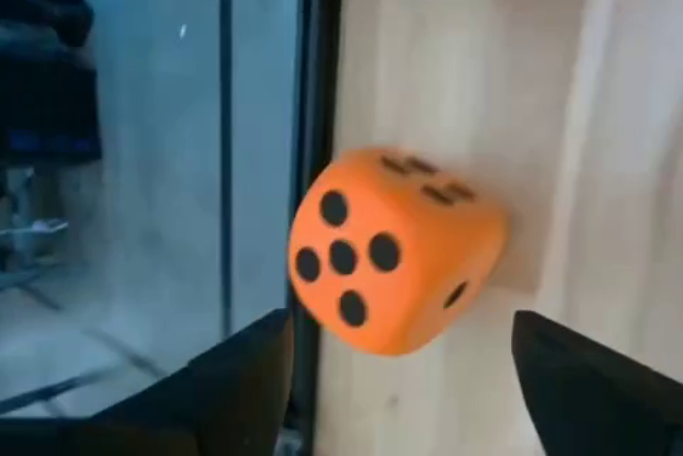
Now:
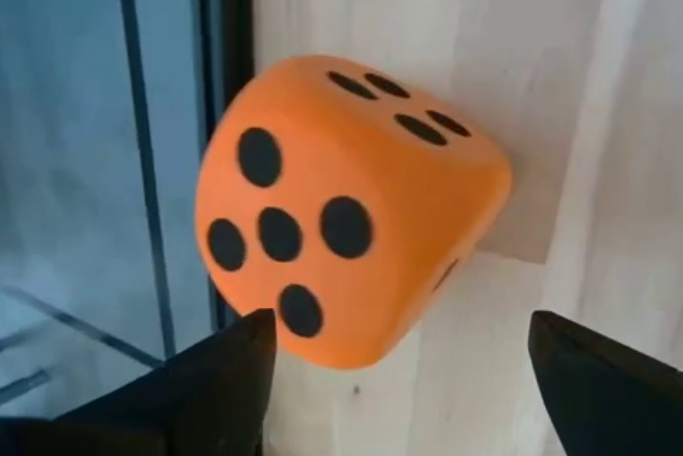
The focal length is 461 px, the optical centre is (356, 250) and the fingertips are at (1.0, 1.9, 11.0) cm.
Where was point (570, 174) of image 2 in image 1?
[551, 229]
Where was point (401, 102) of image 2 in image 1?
[427, 178]
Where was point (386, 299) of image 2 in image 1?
[409, 300]
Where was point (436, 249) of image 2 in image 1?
[445, 268]
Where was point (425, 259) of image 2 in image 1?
[436, 273]
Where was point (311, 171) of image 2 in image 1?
[366, 215]
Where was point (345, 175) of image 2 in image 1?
[386, 218]
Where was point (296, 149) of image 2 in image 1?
[357, 202]
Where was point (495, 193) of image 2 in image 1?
[490, 237]
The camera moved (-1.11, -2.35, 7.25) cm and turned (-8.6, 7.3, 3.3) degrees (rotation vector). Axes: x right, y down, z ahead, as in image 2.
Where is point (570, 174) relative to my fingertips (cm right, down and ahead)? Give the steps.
In image 1: (551, 229)
Lens distortion: small
With the camera's turn undone = (551, 229) rotated by (8.6, -7.3, -3.3) degrees = (485, 152)
Disparity in x = 485 - 570 = -85 px
Pixels from centre = 485 - 356 = 129 px
Depth = (focal length × move right - pixels from centre × move ahead) / disparity = (461 × (-1.11) - 129 × 7.25) / (-85) = (-511.71 - 935.25) / (-85) = -1446.96 / (-85) = 17.0 cm
Right of the camera = (x - centre x) × depth / focal length = (570 - 356) × 17.0 / 461 = 7.9 cm
Down from the camera = (y - centre y) × depth / focal length = (174 - 250) × 17.0 / 461 = -2.8 cm
Offset = (right, down, depth) - fingertips = (7.9, -2.8, 17.0) - (1.0, 1.9, 11.0) = (6.9, -4.7, 6.0) cm
Between the fingers? no
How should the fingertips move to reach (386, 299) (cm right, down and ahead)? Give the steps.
In image 1: (409, 300)
Lens distortion: small
With the camera's turn undone = (409, 300) rotated by (8.6, -7.3, -3.3) degrees = (351, 229)
Disparity in y = 229 - 299 = -70 px
Pixels from centre = 229 - 250 = -21 px
Depth = (focal length × move down - pixels from centre × move ahead) / disparity = (461 × (-2.35) - (-21) × 7.25) / (-70) = (-1083.35 - (-152.25)) / (-70) = -931.1 / (-70) = 13.3 cm
Right of the camera = (x - centre x) × depth / focal length = (386 - 356) × 13.3 / 461 = 0.9 cm
Down from the camera = (y - centre y) × depth / focal length = (299 - 250) × 13.3 / 461 = 1.4 cm
Offset = (right, down, depth) - fingertips = (0.9, 1.4, 13.3) - (1.0, 1.9, 11.0) = (-0.1, -0.5, 2.3) cm
Between the fingers? no
